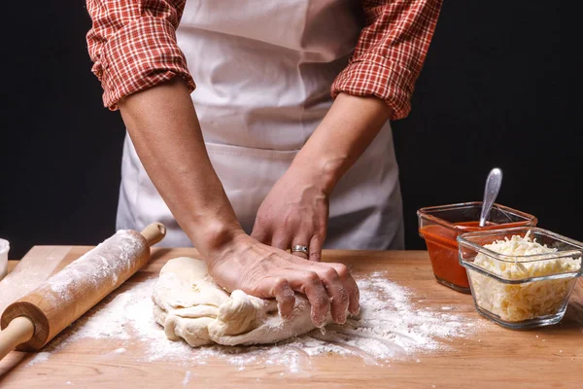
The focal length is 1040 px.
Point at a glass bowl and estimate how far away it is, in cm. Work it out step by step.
Location: (521, 274)
Opposite edges: (460, 262), (573, 285)
Span in pixels = sqrt((573 - 460)**2 + (285 - 262)**2) = 115 px
Actual span ~ 13.3 cm
Distance = focal length * actual span / span in pixels = 1040 * 13.3 / 115 = 120.3 cm
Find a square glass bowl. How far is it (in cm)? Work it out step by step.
Location: (455, 226)
Opposite edges: (429, 254), (508, 207)
Span in pixels = sqrt((508 - 429)**2 + (254 - 207)**2) = 92 px
Actual span ~ 11.7 cm
Distance = focal length * actual span / span in pixels = 1040 * 11.7 / 92 = 132.3 cm
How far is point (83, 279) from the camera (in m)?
1.226
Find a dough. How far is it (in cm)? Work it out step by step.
Location: (219, 309)
Opposite edges: (154, 294), (329, 319)
Span in pixels = sqrt((329 - 154)**2 + (319 - 294)**2) = 177 px
Actual span ~ 19.6 cm
Distance = focal length * actual span / span in pixels = 1040 * 19.6 / 177 = 115.2 cm
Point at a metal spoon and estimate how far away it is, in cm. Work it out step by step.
Location: (491, 193)
Opposite edges: (481, 226), (497, 167)
Span in pixels = sqrt((497 - 481)**2 + (226 - 167)**2) = 61 px
Actual span ~ 7.9 cm
Distance = focal length * actual span / span in pixels = 1040 * 7.9 / 61 = 134.7 cm
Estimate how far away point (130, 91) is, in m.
1.242
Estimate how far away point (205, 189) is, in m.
1.241
